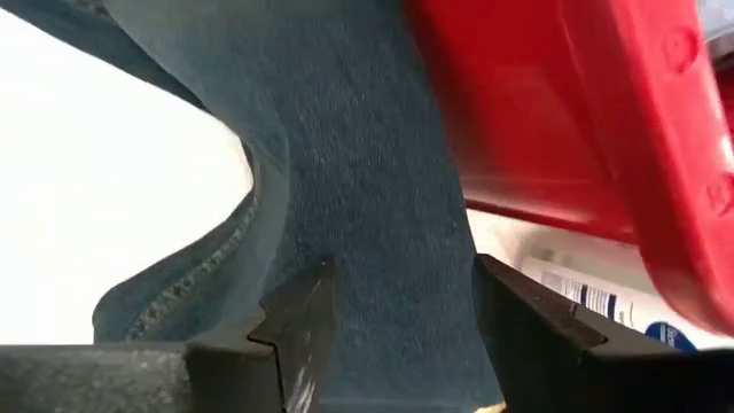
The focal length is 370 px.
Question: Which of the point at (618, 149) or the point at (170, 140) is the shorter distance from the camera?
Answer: Pretty sure it's the point at (618, 149).

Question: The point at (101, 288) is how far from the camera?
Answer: Depth: 9.6 in.

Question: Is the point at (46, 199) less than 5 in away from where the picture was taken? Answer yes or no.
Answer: No

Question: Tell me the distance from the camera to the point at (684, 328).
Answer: It's 7.8 in away.

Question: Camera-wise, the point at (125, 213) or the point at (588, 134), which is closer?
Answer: The point at (588, 134) is in front.

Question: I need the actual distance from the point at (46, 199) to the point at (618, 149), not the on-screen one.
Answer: I'd say 11.9 in.

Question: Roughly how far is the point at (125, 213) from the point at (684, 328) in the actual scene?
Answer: Just about 13.4 in.

